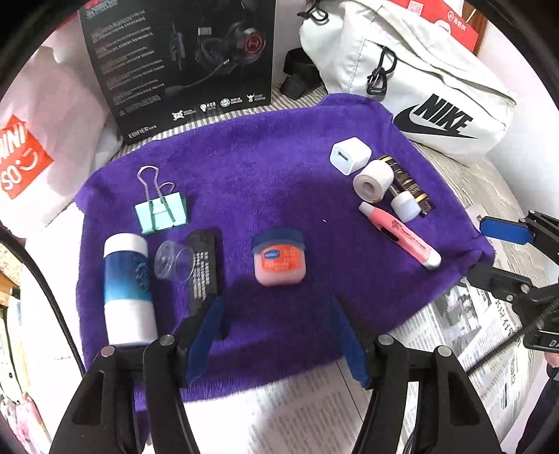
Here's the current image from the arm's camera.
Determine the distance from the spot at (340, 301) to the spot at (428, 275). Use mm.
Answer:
Straight line: 108 millimetres.
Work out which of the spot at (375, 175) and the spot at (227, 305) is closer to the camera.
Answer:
The spot at (227, 305) sits closer.
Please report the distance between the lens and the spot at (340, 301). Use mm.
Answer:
It's about 101 millimetres away.
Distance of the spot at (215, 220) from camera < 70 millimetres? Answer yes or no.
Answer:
No.
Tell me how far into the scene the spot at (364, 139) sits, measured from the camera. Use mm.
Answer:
It's about 212 millimetres away.
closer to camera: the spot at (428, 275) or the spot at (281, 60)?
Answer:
The spot at (428, 275).
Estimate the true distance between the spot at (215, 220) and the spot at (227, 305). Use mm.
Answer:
I get 68 millimetres.
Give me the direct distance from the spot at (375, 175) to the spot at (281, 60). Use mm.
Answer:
That's roughly 280 millimetres.
